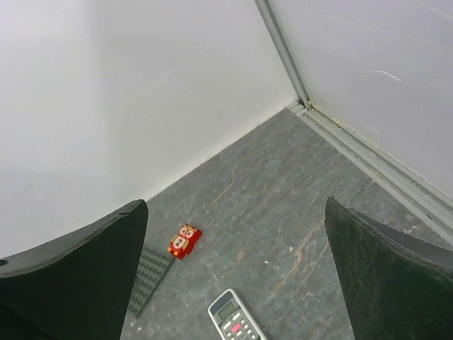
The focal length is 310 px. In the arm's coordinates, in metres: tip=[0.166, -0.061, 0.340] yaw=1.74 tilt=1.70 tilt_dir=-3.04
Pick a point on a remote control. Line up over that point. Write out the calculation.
Remote control: pixel (231, 318)
Going straight down, the gripper lands: below the picture
Offset right in the picture: about -0.185 m
Offset up in the picture: about 0.093 m
Picture right, in the arm's axes = (cos(yaw), sin(yaw)) = (cos(1.74), sin(1.74)) = (-0.168, 0.986)
Picture up, in the arm's axes = (-sin(yaw), cos(yaw)) = (-0.986, -0.168)
Move = offset right * picture right + offset up * picture up = -0.185 * (-0.168, 0.986) + 0.093 * (-0.986, -0.168) = (-0.061, -0.198) m
Target = tip + move = (0.166, -0.061) + (-0.061, -0.198) = (0.105, -0.259) m
Distance to move = sqrt((-0.061)^2 + (-0.198)^2) = 0.207 m
Lined up before the move (within 0.02 m)? 0.207 >= 0.02, so no
